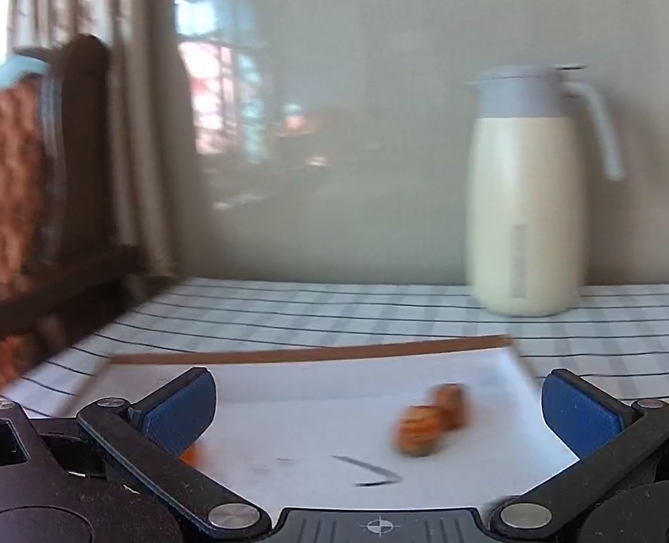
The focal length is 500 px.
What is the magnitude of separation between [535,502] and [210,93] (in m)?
0.771

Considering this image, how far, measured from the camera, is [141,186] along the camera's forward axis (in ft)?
2.491

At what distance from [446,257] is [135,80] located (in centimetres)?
55.5

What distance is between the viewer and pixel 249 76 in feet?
2.308

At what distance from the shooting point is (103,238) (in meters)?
0.739

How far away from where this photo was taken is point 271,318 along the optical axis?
1.957 feet

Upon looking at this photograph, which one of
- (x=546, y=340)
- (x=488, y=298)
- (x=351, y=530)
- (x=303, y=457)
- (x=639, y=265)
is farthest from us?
(x=639, y=265)

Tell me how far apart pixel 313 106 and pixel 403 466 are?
0.529m

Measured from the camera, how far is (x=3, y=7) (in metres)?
0.716

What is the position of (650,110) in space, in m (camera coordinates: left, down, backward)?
(-0.414, -0.212, -0.539)

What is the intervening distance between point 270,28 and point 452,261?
1.423ft

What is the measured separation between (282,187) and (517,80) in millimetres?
384

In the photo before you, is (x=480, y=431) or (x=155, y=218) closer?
(x=480, y=431)

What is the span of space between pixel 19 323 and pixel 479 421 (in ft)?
1.684

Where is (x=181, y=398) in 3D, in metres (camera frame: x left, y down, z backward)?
(0.039, 0.032, -0.120)

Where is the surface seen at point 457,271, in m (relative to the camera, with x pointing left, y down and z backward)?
(-0.171, 0.000, -0.683)

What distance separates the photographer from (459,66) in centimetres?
60.8

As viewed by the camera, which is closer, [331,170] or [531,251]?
[531,251]

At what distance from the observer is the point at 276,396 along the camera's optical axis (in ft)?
1.303

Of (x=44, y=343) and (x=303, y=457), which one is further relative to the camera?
(x=44, y=343)

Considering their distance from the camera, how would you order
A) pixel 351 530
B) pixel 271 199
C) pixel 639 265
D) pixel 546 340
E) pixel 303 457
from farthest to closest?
pixel 271 199 > pixel 639 265 > pixel 546 340 > pixel 303 457 > pixel 351 530

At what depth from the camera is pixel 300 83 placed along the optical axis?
68.3 centimetres

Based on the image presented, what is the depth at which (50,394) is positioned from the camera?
424 mm
